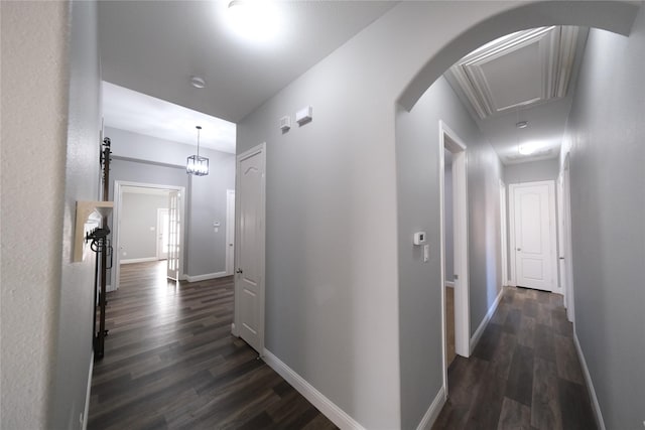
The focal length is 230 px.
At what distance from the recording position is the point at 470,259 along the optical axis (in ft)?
8.59

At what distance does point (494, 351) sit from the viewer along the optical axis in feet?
8.57

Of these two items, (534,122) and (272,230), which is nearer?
(272,230)

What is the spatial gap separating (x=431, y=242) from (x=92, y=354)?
10.8 feet

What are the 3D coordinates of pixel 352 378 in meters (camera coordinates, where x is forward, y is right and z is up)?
(1.55, 0.20, -1.09)

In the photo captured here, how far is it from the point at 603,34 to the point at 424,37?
108 cm

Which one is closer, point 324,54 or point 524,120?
point 324,54

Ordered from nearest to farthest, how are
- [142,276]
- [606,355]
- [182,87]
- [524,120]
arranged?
[606,355] → [182,87] → [524,120] → [142,276]

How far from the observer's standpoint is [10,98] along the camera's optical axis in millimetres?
509

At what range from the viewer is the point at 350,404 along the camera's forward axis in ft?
5.13

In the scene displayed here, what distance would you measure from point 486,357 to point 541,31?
9.76 ft

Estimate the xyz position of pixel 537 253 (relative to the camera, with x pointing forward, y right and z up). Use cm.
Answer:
(491, 456, -81)

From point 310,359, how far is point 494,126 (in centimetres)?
374

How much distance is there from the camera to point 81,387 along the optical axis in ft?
4.31

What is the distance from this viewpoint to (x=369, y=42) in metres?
1.55

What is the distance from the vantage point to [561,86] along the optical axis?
2312 millimetres

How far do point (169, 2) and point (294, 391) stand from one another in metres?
2.90

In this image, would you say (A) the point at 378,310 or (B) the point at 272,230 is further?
(B) the point at 272,230

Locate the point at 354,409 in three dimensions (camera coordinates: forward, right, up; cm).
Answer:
(154, 21, -129)

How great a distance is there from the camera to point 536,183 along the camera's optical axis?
493cm

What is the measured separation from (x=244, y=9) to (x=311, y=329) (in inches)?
88.9

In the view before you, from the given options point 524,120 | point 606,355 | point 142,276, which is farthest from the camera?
point 142,276

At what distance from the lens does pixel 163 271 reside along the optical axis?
6.62m
